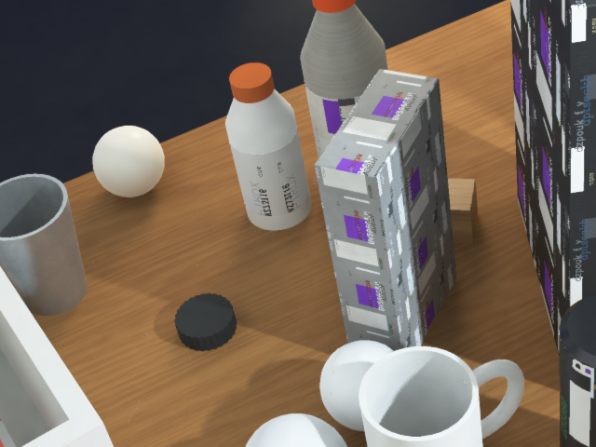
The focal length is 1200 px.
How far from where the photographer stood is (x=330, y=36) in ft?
2.681

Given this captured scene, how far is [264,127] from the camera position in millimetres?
851

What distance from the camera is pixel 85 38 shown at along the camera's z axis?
289.4 cm

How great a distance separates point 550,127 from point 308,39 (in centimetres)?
21.7

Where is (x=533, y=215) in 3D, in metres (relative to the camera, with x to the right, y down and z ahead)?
(0.159, -0.005, 0.816)

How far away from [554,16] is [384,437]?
0.242 meters

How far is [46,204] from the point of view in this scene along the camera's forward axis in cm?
87.7

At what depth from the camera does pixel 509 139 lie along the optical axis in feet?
3.113

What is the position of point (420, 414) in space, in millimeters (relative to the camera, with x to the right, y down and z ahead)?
(75, 117, 738)

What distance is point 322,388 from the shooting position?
2.453ft

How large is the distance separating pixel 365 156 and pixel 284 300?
0.202m

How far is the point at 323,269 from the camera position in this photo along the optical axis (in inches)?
34.49

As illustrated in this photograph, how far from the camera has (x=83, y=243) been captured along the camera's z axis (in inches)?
36.86

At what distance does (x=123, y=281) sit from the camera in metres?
0.899

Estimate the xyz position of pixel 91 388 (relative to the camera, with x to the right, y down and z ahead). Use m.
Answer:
(-0.142, 0.114, 0.827)

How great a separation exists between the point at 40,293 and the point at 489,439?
33.5cm
